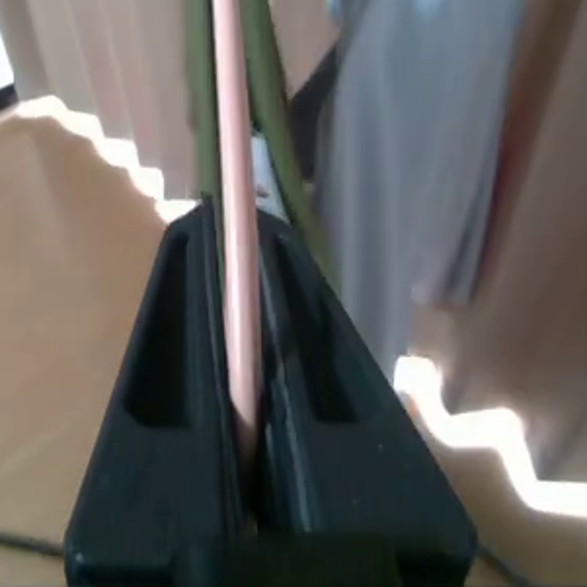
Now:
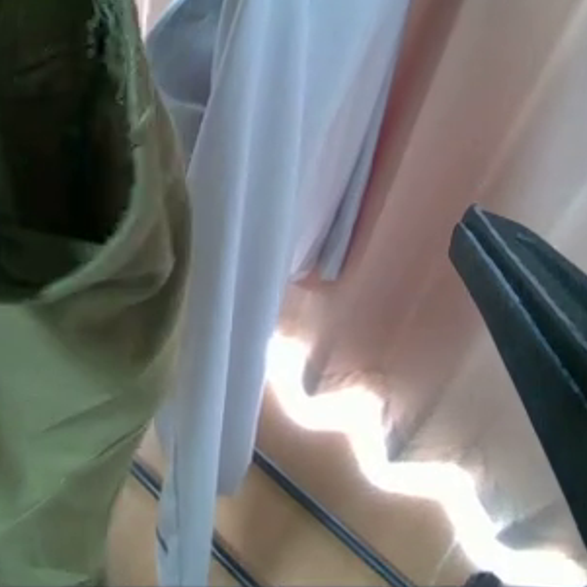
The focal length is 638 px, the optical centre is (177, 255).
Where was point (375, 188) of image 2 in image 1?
[501, 214]
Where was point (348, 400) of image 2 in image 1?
[491, 418]
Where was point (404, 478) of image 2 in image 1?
[558, 498]
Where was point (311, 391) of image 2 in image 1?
[452, 409]
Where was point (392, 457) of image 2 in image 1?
[543, 475]
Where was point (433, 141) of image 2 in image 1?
[555, 169]
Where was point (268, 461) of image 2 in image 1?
hidden
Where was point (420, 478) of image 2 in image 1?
[575, 499]
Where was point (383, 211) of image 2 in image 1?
[511, 236]
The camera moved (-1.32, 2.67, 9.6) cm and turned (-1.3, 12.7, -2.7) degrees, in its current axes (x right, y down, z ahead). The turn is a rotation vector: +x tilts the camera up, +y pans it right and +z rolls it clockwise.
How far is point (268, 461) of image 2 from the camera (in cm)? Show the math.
Match in image 1: hidden, so can't triangulate
Estimated depth: about 102.4 cm
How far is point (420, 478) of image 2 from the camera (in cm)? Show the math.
Match in image 1: (575, 499)
Lens distortion: too large to triangulate
Estimated depth: about 101.1 cm
